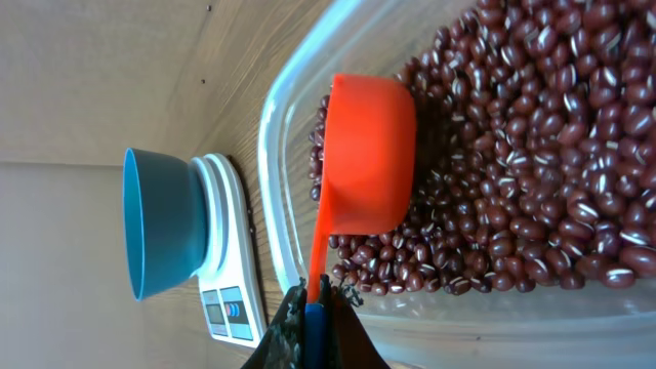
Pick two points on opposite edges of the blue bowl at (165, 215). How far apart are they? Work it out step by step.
Real size ≈ 13.7 cm
Edges: (161, 154), (169, 287)
Size in pixels = √((169 − 161)² + (287 − 154)²) = 133 px
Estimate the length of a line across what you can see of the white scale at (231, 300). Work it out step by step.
Real size ≈ 21.1 cm
Edges: (207, 155), (237, 343)
Size in pixels = √((237 − 207)² + (343 − 155)²) = 190 px
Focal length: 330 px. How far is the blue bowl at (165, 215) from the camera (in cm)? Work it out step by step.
Depth = focal length × real size / size in pixels = 330 × 13.7 / 133 = 34.0 cm
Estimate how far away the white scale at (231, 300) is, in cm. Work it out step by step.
Depth = focal length × real size / size in pixels = 330 × 21.1 / 190 = 36.6 cm
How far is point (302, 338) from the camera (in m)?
0.07
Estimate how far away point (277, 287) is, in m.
0.31
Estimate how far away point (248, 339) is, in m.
0.33
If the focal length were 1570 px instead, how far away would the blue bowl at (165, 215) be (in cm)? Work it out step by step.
Depth = focal length × real size / size in pixels = 1570 × 13.7 / 133 = 161.7 cm
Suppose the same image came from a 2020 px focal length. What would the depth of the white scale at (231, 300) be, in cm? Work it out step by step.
Depth = focal length × real size / size in pixels = 2020 × 21.1 / 190 = 224.3 cm
